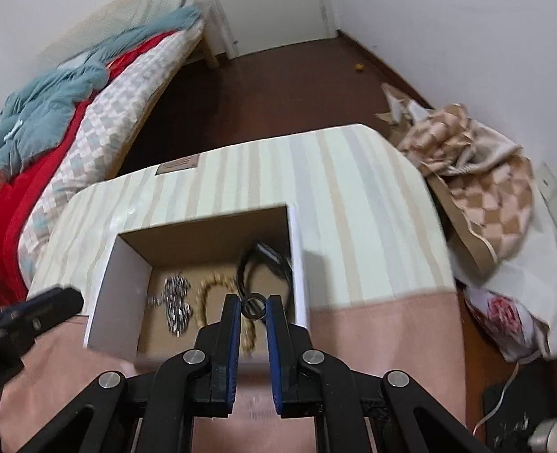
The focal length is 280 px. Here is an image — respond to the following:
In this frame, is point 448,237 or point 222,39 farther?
point 222,39

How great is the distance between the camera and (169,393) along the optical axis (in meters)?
0.054

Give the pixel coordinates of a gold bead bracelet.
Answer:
(207, 284)

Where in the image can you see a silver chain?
(176,296)

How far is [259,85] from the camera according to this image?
1520mm

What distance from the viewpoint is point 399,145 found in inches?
25.99

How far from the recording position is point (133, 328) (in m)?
0.237

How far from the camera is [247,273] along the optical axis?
10.44 inches

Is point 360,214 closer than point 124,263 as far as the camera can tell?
No

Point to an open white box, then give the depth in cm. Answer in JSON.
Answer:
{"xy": [120, 287], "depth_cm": 23.2}

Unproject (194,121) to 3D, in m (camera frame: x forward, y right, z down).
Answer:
(1.403, -0.453, -0.583)

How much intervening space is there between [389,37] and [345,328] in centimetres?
149.3

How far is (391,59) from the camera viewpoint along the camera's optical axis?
3.951ft

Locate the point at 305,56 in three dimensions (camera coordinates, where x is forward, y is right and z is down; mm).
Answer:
(1715, 219, -1220)

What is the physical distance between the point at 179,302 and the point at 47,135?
0.664 meters

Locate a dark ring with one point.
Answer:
(253, 307)

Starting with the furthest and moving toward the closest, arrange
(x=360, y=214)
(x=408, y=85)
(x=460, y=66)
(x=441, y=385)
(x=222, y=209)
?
(x=408, y=85) → (x=460, y=66) → (x=222, y=209) → (x=360, y=214) → (x=441, y=385)

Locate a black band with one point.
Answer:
[261,264]

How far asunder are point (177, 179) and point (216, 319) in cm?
22.8

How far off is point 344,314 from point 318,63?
1803 millimetres

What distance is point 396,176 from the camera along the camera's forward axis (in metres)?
0.305

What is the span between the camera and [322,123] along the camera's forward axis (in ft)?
3.808
